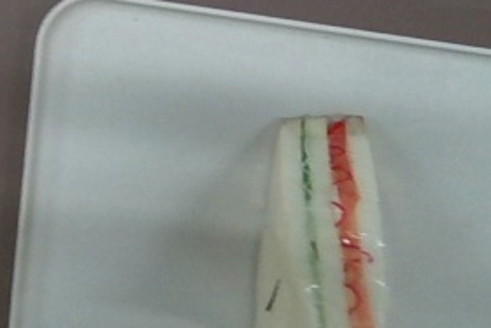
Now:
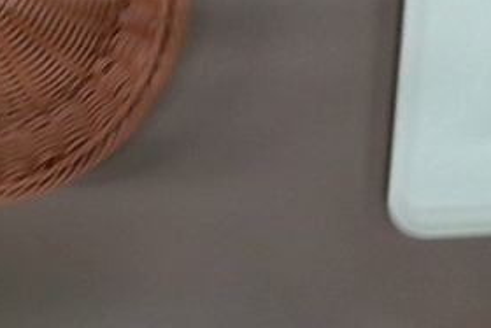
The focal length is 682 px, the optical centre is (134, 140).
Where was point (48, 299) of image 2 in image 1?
out of view
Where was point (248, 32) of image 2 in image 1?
out of view
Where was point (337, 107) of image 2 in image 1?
out of view
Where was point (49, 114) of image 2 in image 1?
out of view
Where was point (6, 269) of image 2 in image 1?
out of view
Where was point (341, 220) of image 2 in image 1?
out of view
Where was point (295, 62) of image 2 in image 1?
out of view
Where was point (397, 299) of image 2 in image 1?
out of view
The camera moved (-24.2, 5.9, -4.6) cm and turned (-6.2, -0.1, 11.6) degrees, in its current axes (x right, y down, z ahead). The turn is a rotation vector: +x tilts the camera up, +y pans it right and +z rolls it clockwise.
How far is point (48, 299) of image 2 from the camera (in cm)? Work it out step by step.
Match in image 1: out of view, so can't triangulate
Depth ≈ 54.3 cm
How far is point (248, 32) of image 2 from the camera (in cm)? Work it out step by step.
Match in image 1: out of view, so can't triangulate
Depth ≈ 46.0 cm
